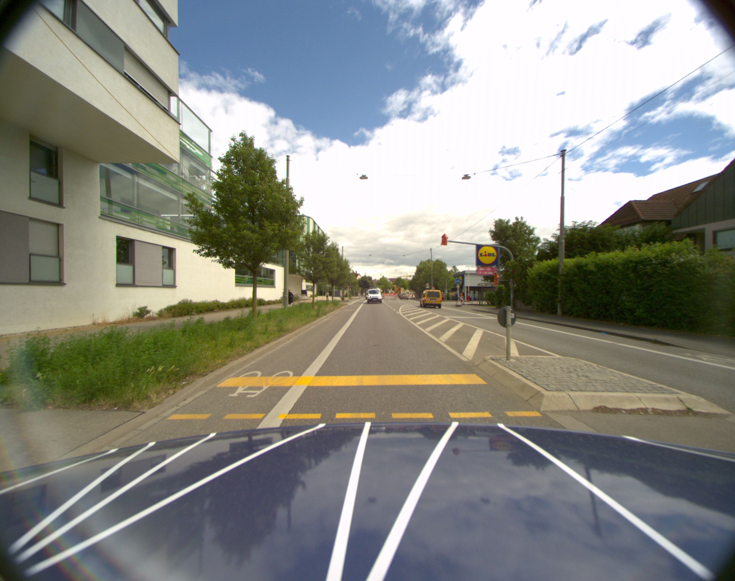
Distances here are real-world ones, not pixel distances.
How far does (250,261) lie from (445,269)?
42.6m

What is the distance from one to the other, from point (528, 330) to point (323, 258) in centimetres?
1463

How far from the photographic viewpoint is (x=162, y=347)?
512 centimetres

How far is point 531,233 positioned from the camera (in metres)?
30.2

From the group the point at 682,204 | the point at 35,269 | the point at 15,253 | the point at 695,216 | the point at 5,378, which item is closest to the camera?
the point at 5,378

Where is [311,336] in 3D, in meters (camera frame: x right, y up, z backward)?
(-2.25, -1.68, -10.06)

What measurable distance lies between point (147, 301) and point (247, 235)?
8636 millimetres

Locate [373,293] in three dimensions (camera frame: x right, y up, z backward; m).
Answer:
(0.67, 0.04, -36.48)

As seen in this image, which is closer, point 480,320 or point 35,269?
point 35,269

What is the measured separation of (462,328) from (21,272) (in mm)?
15804

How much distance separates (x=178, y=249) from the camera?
50.5ft

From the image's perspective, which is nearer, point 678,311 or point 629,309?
point 678,311

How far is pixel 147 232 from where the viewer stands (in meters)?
13.3

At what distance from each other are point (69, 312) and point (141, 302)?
303 cm

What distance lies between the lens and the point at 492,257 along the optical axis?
30.1 meters

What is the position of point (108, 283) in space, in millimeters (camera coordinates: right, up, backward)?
(-11445, 431, -11355)

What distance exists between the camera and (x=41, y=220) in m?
9.02

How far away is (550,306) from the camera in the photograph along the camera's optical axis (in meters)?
16.6

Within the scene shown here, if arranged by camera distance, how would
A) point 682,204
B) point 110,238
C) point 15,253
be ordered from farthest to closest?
point 682,204, point 110,238, point 15,253

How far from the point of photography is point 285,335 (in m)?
9.30

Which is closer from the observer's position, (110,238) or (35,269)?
(35,269)

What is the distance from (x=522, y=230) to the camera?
29.2 m

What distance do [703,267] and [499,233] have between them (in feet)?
79.5
